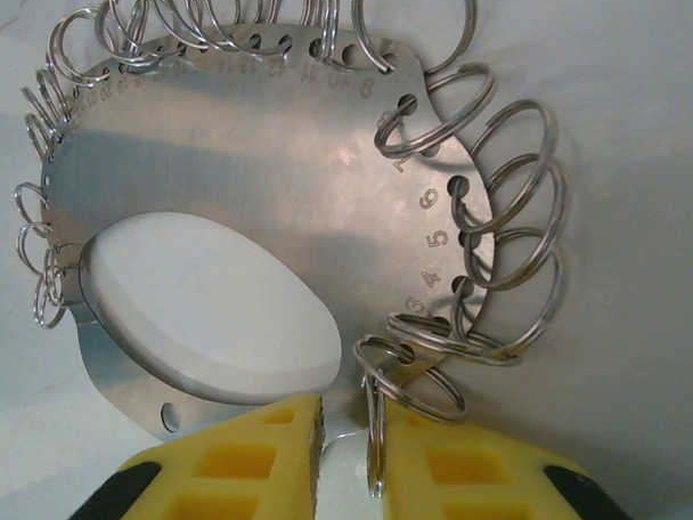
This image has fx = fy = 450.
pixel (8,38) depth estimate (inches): 7.7
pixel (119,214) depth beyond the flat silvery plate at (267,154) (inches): 1.5
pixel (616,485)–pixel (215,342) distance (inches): 3.8
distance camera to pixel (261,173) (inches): 4.4
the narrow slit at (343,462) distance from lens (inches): 4.0
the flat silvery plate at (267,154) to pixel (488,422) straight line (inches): 3.1
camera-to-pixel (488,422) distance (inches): 3.3
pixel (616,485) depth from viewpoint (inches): 2.8
